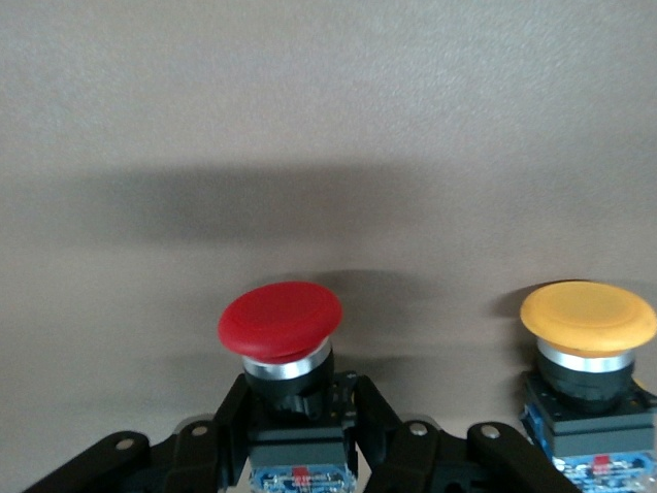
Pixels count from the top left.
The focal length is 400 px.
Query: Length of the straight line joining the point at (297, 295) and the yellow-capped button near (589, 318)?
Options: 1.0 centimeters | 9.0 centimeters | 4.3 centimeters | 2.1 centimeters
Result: 9.0 centimeters
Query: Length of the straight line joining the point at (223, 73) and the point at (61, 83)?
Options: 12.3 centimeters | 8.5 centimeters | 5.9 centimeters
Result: 5.9 centimeters
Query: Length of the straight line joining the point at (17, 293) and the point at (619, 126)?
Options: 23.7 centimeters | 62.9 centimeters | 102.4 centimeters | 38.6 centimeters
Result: 23.7 centimeters
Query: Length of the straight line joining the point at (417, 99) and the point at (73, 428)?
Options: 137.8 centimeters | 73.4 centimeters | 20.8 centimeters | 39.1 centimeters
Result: 20.8 centimeters
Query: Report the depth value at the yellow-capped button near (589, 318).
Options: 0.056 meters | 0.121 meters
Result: 0.121 meters
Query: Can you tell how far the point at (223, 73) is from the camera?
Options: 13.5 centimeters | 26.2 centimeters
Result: 13.5 centimeters
